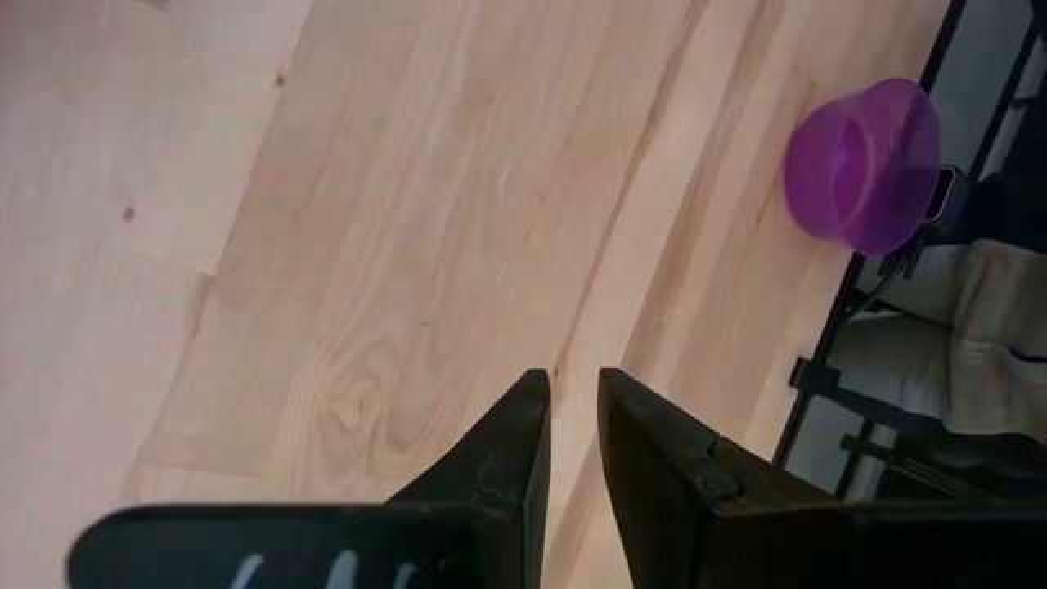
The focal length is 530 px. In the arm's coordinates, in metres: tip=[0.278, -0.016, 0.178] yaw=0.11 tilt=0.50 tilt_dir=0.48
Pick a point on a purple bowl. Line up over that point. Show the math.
Purple bowl: pixel (862, 156)
Spot straight below the gripper: (385, 283)
Gap right in the picture ≈ 0.362 m
Gap up in the picture ≈ 0.078 m
Picture right, in the arm's axes = (cos(yaw), sin(yaw)) = (cos(0.11), sin(0.11)) = (0.994, 0.110)
Picture up, in the arm's axes = (-sin(yaw), cos(yaw)) = (-0.110, 0.994)
Move = gap right × picture right + gap up × picture up = 0.362 × (0.994, 0.110) + 0.078 × (-0.110, 0.994) = (0.351, 0.117) m
New position = tip + move = (0.278, -0.016) + (0.351, 0.117) = (0.629, 0.101) m
Distance to move = √(0.351² + 0.117²) = 0.370 m
Already lined up (within 0.02 m)? 0.370 ≥ 0.02, so no
